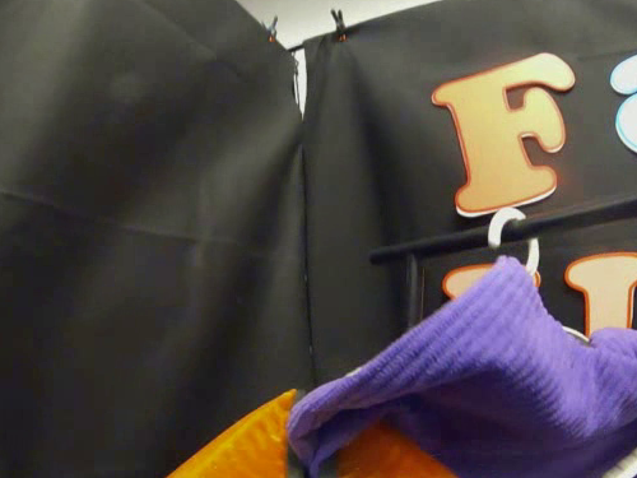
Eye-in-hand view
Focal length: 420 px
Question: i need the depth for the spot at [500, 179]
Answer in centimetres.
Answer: Roughly 61.7 centimetres.

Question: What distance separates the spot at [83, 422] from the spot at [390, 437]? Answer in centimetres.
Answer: Close to 42.3 centimetres.

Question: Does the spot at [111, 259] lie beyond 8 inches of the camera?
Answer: Yes.

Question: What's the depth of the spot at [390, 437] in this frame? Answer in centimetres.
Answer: 10.1 centimetres or so.

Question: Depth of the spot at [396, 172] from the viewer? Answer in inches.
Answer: The spot at [396, 172] sits about 29.3 inches away.

